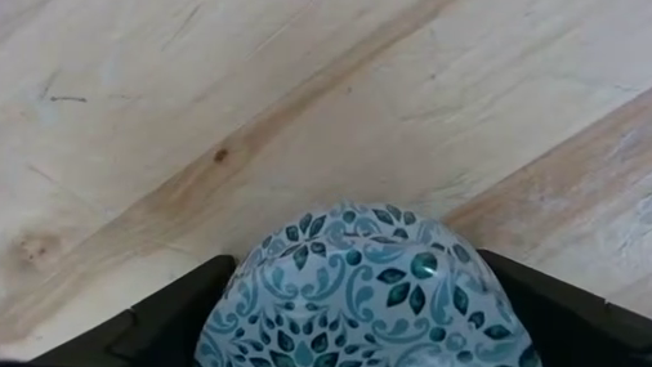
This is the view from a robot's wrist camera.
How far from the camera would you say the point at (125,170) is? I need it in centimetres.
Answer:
9.8 cm
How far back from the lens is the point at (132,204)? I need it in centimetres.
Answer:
10.1 cm
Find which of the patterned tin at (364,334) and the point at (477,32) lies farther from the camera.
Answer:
the point at (477,32)
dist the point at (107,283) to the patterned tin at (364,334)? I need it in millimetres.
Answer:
73 mm
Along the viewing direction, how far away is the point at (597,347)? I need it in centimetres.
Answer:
6.5 cm
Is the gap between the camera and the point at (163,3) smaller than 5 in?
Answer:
yes
